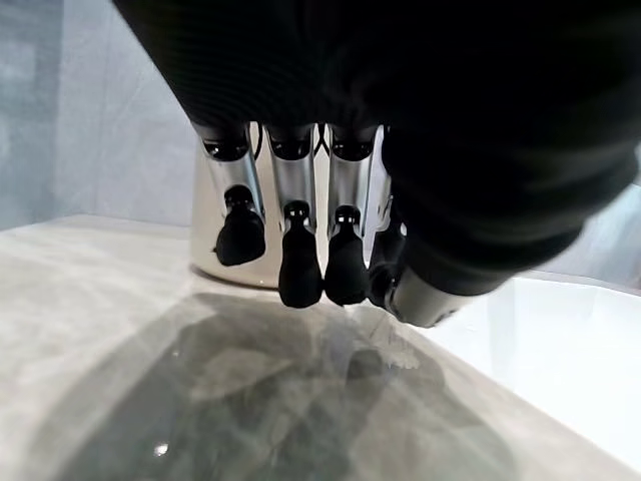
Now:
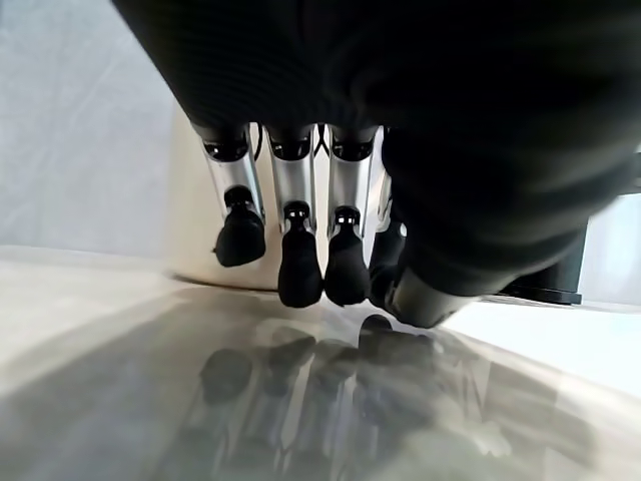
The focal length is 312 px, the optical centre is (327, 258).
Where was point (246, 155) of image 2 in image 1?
on the gripper
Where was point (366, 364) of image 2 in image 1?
on the gripper
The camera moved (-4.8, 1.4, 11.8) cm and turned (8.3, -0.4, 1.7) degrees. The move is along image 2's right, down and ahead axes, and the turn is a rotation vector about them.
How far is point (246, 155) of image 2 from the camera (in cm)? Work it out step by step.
Match in image 1: it moves with the camera, so can't triangulate
Estimated depth ≈ 12.8 cm
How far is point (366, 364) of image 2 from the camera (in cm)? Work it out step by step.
Match in image 1: it moves with the camera, so can't triangulate
Estimated depth ≈ 8.6 cm
